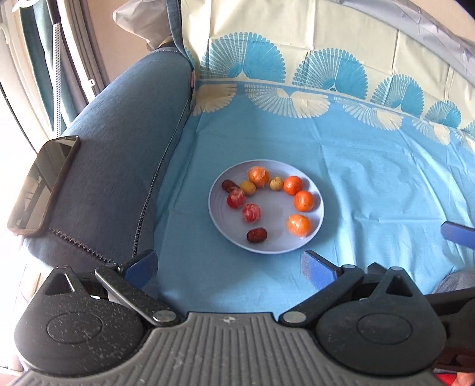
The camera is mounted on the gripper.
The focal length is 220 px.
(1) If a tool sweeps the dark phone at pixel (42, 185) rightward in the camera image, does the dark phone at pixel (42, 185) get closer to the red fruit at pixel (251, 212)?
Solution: yes
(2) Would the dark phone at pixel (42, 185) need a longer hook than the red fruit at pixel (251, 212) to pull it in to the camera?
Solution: no
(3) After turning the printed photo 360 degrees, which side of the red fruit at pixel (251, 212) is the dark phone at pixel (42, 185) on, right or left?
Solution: left
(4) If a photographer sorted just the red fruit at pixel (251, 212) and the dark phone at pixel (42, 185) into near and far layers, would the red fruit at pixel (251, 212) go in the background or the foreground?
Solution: the background
